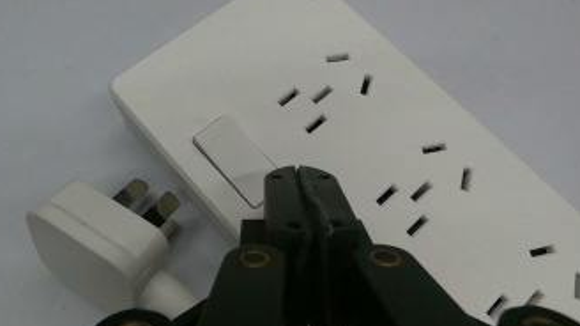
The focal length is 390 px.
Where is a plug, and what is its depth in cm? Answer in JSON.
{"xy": [103, 245], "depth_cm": 9.5}
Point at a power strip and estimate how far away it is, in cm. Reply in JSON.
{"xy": [280, 87], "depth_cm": 12.6}
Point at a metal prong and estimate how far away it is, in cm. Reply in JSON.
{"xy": [131, 195], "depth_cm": 12.6}
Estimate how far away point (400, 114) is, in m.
0.125
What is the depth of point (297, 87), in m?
0.126
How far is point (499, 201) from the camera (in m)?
0.118
